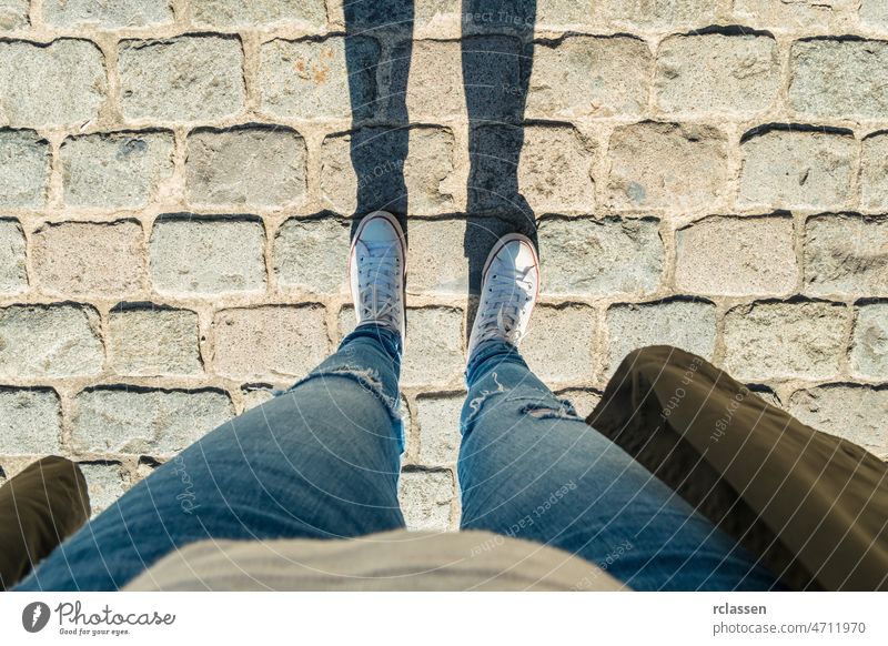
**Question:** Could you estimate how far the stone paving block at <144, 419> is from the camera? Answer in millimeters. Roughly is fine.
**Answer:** ~1226 mm

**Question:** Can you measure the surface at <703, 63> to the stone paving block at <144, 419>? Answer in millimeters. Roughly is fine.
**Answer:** ~1151 mm

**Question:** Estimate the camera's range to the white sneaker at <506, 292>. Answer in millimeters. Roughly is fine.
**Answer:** ~1154 mm

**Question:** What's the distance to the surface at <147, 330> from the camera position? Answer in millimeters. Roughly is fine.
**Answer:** ~1202 mm

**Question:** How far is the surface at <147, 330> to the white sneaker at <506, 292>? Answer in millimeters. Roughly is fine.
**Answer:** ~637 mm

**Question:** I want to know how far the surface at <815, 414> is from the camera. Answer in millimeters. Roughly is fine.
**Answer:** ~1212 mm

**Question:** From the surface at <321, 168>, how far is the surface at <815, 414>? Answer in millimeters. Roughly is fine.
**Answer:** ~973 mm

